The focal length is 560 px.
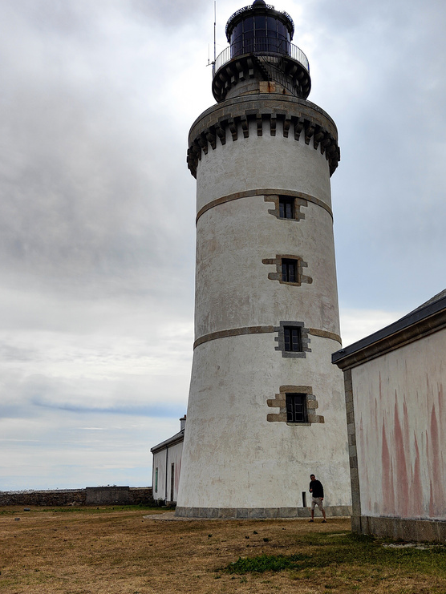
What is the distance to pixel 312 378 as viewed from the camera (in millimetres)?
19231

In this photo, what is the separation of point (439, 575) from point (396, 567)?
86cm

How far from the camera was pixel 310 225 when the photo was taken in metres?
21.1

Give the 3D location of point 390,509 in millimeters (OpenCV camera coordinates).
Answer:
(3278, 4155, 10771)

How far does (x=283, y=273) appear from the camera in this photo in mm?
20188

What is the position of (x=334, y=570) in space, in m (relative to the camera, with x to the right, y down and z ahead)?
(1.54, 3.77, 7.61)

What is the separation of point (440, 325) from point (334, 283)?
38.8 feet

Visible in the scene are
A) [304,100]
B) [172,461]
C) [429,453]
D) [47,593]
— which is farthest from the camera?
[172,461]

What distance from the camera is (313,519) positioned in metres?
16.0

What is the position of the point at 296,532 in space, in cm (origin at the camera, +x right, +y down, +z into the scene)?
(171, 545, 1282)

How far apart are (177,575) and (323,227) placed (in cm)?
1584

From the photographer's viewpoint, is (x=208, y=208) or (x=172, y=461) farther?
(x=172, y=461)

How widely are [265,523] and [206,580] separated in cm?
862

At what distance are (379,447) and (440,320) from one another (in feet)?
10.6

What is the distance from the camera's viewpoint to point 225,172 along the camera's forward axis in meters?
21.7

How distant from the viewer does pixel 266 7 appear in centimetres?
2607

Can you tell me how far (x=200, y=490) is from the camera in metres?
18.9

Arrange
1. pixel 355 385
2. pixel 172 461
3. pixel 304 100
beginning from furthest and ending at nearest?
pixel 172 461 > pixel 304 100 > pixel 355 385

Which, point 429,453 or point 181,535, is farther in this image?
point 181,535

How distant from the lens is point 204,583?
7.39 m

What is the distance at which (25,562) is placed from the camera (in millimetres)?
10160

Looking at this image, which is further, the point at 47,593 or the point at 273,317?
the point at 273,317

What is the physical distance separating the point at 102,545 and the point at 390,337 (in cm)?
763
